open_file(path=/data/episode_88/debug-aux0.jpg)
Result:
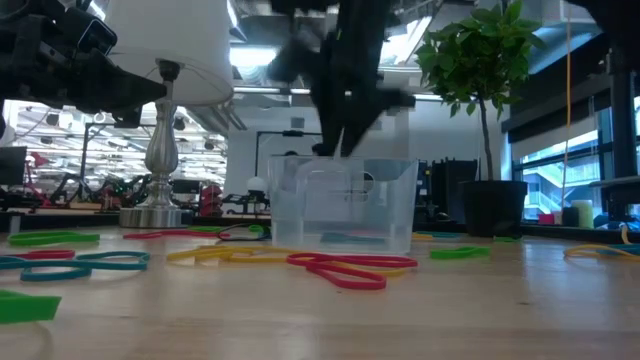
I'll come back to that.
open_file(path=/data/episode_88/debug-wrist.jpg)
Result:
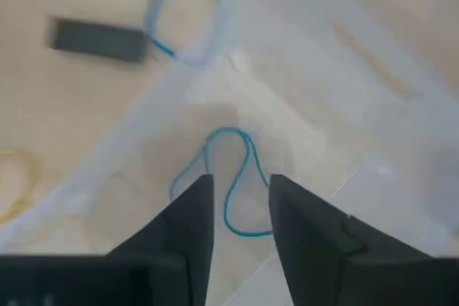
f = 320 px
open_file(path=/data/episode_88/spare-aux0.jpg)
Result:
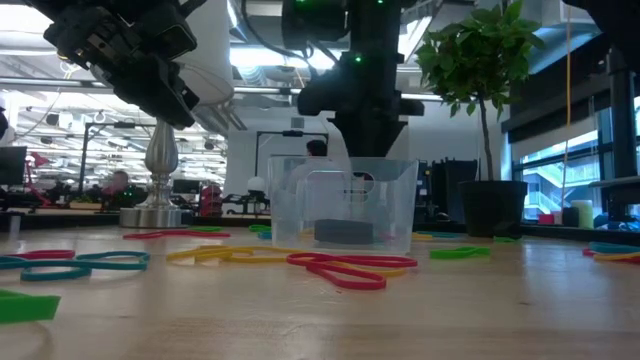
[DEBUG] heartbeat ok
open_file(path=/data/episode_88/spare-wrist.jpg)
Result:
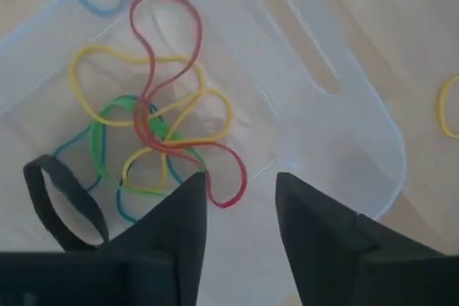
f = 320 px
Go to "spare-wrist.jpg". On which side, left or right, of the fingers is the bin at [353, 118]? right
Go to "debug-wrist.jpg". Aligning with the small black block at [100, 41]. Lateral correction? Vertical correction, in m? left by 0.079 and up by 0.041
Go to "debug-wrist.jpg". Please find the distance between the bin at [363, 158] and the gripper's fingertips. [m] 0.143
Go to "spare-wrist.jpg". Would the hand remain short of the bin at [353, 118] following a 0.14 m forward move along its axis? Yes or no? no
